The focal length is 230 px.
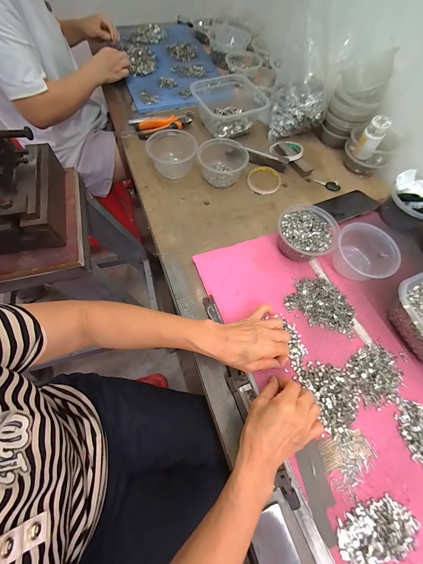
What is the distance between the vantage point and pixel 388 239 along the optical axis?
44.1 centimetres

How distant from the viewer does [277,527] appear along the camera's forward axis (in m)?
0.304

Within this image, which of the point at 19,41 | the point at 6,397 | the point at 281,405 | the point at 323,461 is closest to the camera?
the point at 6,397

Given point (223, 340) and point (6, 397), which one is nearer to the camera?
point (6, 397)

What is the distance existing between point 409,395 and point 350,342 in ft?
0.373

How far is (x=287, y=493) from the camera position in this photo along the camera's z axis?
1.018ft

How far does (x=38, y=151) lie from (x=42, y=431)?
0.568m

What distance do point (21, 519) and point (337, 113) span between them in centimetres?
89.9

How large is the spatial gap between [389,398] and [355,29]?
0.782 m

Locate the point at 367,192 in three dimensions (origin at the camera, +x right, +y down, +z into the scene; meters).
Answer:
(0.393, -0.225, 0.590)

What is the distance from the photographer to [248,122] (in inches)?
24.75

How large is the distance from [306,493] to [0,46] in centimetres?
100.6

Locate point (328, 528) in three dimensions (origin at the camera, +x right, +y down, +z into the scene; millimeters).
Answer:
(151, 318, 303)

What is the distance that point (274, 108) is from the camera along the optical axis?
643 mm

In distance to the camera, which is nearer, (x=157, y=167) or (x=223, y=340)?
(x=223, y=340)

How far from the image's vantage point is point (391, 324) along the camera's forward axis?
1.415 ft

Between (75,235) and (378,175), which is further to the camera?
(378,175)

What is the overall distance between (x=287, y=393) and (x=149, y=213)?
43.7cm

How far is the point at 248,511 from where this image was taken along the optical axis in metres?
0.262

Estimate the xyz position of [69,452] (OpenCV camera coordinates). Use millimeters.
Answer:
(-177, 213, 293)

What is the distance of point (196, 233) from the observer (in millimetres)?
508

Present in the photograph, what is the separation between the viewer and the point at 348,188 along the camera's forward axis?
594mm

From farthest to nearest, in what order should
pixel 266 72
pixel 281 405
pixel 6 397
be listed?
pixel 266 72 > pixel 281 405 > pixel 6 397
